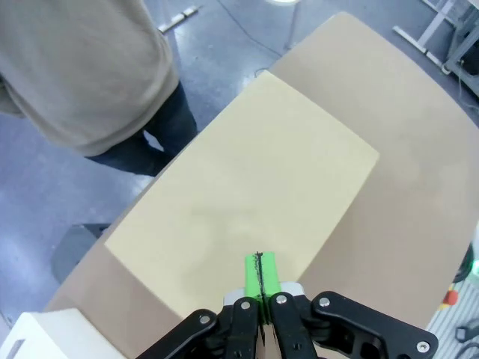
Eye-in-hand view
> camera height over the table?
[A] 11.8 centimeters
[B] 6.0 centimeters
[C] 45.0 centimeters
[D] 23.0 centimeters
[C] 45.0 centimeters
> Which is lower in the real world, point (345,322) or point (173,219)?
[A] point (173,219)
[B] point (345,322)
[A] point (173,219)
